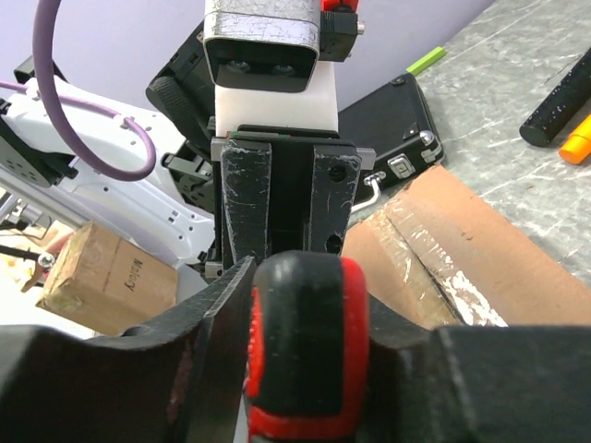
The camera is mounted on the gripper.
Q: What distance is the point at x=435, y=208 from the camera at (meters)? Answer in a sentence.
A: The estimated depth of the point at x=435, y=208 from the camera is 0.366 m.
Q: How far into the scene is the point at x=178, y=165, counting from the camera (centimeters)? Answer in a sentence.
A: The distance from the camera to the point at x=178, y=165 is 29.7 cm.
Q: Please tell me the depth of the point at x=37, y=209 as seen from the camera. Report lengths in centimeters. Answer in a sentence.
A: The point at x=37, y=209 has a depth from the camera of 65.3 cm.
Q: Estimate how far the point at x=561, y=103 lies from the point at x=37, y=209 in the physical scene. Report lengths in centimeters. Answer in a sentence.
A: The straight-line distance between the point at x=37, y=209 and the point at x=561, y=103 is 83.3 cm.
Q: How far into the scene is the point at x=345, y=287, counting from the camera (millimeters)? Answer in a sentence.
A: From the viewpoint of this photo, the point at x=345, y=287 is 71 mm away.
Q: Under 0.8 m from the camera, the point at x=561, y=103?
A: yes
